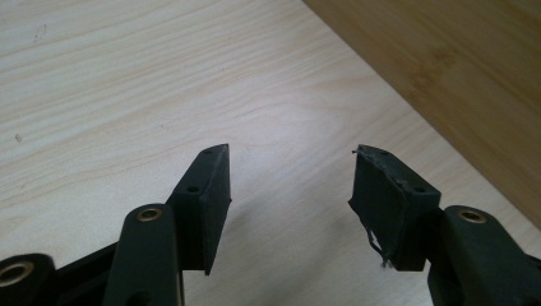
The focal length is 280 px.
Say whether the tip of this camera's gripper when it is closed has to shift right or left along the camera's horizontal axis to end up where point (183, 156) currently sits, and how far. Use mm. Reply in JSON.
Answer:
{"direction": "left", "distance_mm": 51}

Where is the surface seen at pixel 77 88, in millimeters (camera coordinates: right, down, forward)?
(-104, -35, 149)

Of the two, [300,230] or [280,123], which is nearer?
[300,230]

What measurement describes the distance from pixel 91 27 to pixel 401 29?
18.3 centimetres

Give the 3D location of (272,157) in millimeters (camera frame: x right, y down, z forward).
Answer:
(2, 2, 128)

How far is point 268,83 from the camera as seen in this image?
0.151m

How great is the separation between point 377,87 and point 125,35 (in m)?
0.154

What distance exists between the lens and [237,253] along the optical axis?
107 mm

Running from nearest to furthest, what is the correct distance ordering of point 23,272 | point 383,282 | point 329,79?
point 23,272, point 383,282, point 329,79

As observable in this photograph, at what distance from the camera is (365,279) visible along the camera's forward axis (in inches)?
4.05

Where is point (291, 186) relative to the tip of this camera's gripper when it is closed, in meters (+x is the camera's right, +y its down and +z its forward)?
(-0.001, 0.008, 0.009)

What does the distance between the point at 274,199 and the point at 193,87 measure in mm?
77

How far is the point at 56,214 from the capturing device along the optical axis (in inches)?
4.51

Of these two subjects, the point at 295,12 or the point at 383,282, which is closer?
the point at 383,282

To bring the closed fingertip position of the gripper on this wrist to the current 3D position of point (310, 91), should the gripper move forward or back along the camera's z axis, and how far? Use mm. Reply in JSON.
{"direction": "forward", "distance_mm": 36}

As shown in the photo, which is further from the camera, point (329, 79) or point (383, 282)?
point (329, 79)

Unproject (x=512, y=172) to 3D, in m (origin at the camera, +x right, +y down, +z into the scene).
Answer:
(0.099, 0.008, 0.112)

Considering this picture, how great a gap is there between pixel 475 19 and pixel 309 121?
0.076 metres

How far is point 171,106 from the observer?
14.3cm

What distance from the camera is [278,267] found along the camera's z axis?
10.5 centimetres

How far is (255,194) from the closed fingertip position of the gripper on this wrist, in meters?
0.021

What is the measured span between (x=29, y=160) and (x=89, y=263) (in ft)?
0.327

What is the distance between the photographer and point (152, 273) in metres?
0.050

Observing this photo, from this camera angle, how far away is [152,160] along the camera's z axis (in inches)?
5.01

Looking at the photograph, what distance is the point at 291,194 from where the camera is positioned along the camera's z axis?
0.119m

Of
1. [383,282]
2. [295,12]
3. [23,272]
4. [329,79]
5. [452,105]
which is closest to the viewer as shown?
[23,272]

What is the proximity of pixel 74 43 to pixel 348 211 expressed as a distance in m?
0.184
